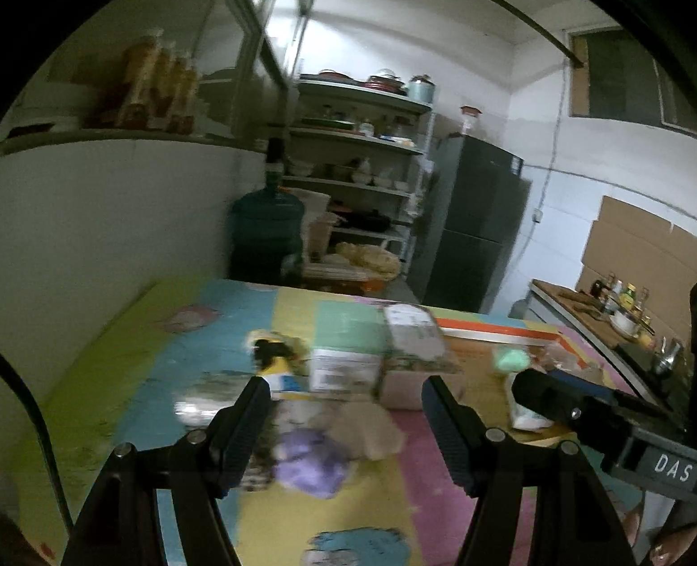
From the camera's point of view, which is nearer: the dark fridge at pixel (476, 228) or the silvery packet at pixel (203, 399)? The silvery packet.
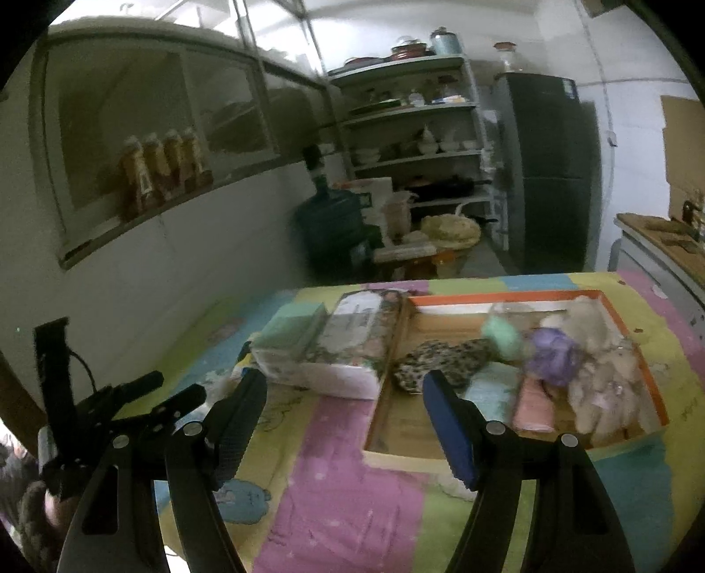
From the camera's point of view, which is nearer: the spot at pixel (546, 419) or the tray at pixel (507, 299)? The spot at pixel (546, 419).
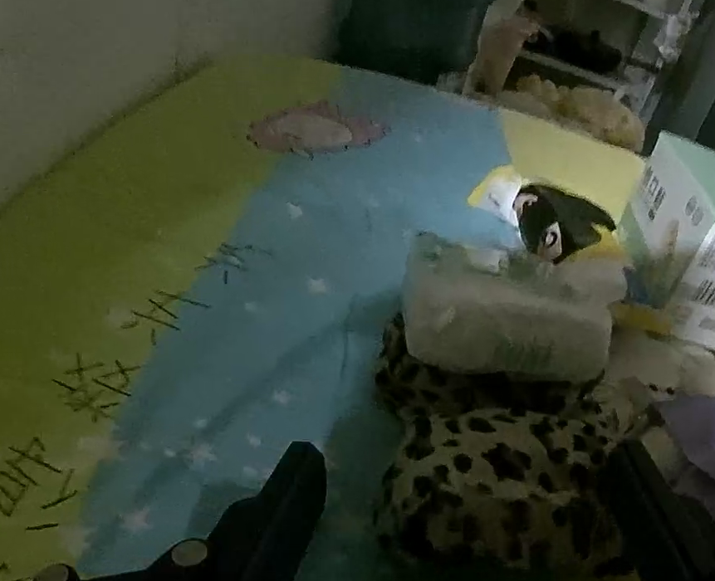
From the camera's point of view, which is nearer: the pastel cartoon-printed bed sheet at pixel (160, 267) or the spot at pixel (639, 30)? The pastel cartoon-printed bed sheet at pixel (160, 267).
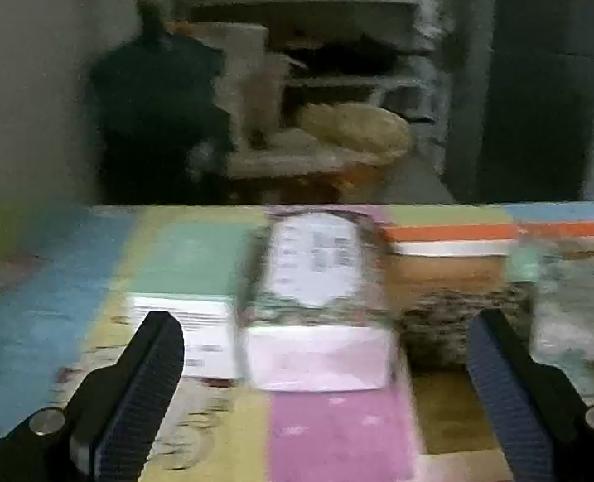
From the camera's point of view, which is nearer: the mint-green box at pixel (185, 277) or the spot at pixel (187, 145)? The mint-green box at pixel (185, 277).
